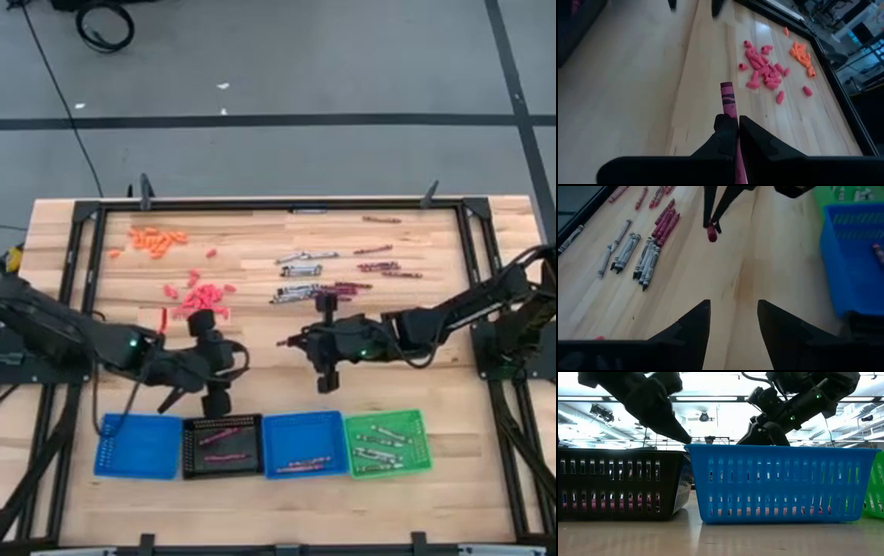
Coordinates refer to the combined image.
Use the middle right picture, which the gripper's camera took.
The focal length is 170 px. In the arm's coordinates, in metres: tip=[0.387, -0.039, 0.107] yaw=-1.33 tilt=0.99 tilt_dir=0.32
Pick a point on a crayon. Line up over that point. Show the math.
Crayon: at (712, 233)
Spot straight below the gripper: (742, 349)
Gap right in the picture ≈ -0.018 m
Gap up in the picture ≈ 0.075 m
Picture right, in the arm's axes = (cos(yaw), sin(yaw)) = (cos(-1.33), sin(-1.33)) = (0.238, -0.971)
Picture up, in the arm's axes = (-sin(yaw), cos(yaw)) = (0.971, 0.238)
Move = gap right × picture right + gap up × picture up = -0.018 × (0.238, -0.971) + 0.075 × (0.971, 0.238) = (0.069, 0.035) m
Target = tip + move = (0.387, -0.039) + (0.069, 0.035) = (0.456, -0.004) m
Distance to move = √(0.069² + 0.035²) = 0.077 m
Lined up already (within 0.02 m)? 0.077 ≥ 0.02, so no
